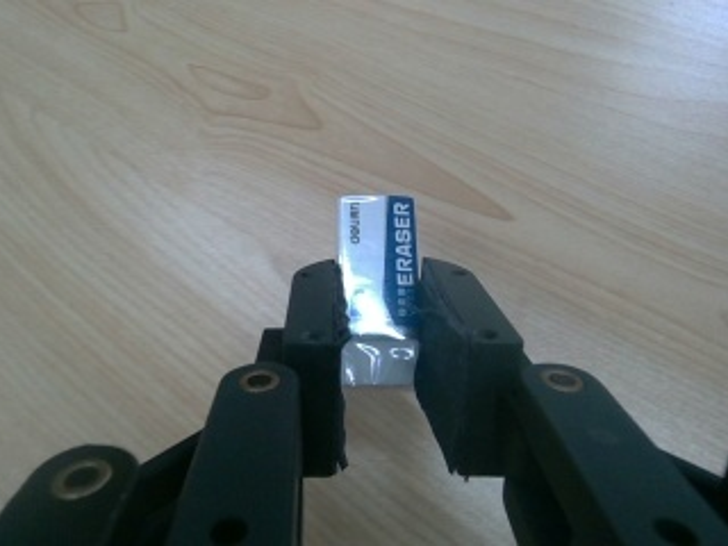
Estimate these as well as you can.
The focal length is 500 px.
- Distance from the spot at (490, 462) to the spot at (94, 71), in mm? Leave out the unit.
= 200
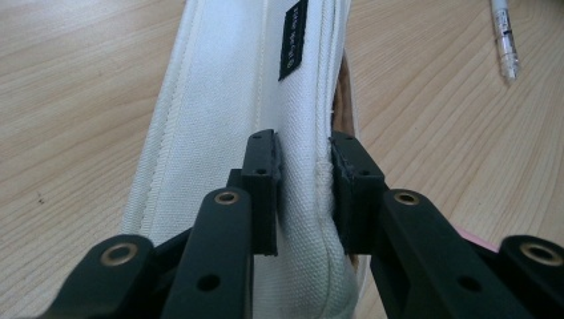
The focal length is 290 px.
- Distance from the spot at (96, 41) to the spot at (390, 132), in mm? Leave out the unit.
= 199
